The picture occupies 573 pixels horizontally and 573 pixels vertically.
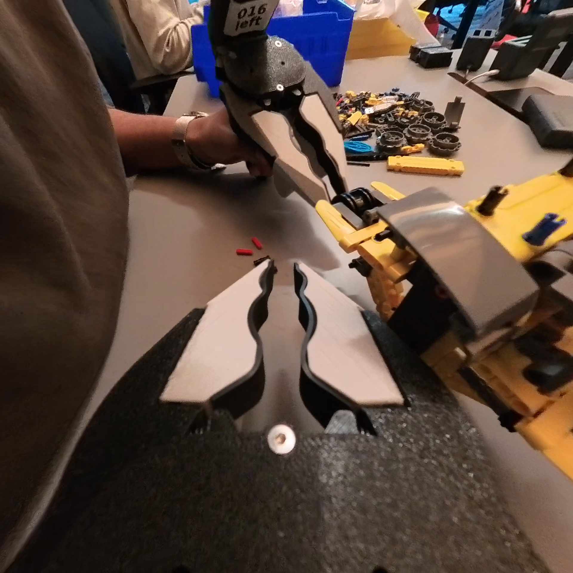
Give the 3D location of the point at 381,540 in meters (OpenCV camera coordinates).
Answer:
(0.016, 0.042, 0.039)

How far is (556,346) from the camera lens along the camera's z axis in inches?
3.48

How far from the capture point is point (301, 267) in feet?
0.41

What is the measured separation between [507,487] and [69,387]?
26.1cm

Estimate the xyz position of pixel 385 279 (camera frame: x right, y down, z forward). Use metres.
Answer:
(0.073, -0.005, 0.177)

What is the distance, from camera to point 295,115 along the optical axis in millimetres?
224

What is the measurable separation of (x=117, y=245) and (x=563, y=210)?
0.916 ft

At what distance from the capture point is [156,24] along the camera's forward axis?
693 mm

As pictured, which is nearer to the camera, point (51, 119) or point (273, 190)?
point (51, 119)

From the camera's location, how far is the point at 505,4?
7.279 feet

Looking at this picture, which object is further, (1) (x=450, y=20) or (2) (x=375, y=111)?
(1) (x=450, y=20)

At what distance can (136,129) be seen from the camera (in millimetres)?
304

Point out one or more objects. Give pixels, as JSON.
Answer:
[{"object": "model", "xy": [434, 279]}]

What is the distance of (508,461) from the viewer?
138 millimetres

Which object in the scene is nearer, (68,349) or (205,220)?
(68,349)

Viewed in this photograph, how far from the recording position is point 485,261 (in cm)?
6.4

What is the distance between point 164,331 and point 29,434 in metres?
0.09

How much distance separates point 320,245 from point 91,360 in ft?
0.69
